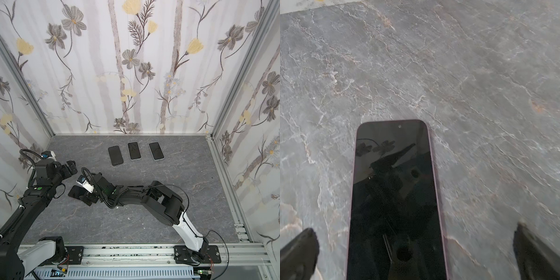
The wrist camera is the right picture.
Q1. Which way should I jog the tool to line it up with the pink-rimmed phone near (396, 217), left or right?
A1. Going by the photo, left.

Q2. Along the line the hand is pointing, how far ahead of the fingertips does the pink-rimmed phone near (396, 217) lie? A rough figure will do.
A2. 5 cm ahead.

